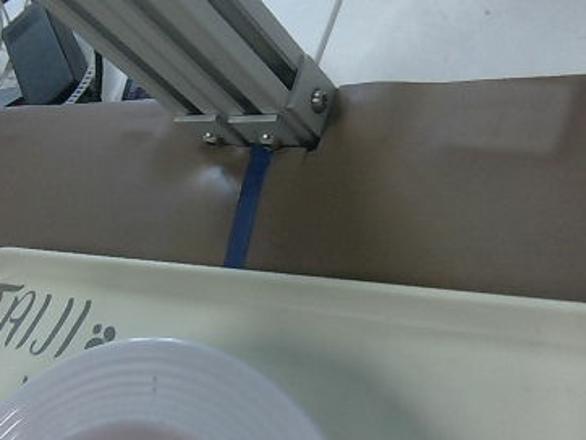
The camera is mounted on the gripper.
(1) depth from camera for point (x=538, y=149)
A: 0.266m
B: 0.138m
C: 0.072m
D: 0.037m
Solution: A
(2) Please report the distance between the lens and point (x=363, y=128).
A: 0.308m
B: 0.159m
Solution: A
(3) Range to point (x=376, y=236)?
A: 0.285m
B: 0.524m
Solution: A
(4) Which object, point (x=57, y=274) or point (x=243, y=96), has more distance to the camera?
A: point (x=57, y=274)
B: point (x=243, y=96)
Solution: A
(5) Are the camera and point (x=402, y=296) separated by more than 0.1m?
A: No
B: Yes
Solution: B
